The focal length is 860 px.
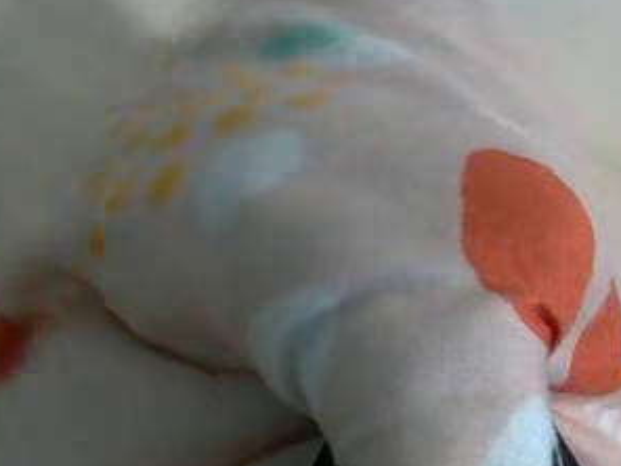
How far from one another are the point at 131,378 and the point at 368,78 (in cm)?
6.2

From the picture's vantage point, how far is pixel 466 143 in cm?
10.7

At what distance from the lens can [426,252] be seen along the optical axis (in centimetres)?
8.8

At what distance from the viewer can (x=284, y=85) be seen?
0.460 feet

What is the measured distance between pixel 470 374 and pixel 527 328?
0.01 metres

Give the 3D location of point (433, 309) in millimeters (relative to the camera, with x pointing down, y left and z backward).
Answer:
(7, -12, -81)

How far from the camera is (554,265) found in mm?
93

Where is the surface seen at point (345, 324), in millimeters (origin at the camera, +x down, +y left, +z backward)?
(9, -3, -84)

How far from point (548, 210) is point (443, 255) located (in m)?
0.02

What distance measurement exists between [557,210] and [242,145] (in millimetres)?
47

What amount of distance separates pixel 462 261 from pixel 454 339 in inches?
0.51

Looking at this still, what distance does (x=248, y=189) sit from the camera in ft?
0.37

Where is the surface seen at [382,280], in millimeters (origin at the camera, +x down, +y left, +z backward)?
(5, -7, -86)

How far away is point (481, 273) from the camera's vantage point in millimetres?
86

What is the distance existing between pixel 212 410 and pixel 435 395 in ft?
0.17

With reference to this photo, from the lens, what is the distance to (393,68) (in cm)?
14.2

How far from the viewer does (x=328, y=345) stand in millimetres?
84

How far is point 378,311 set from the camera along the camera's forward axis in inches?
3.25
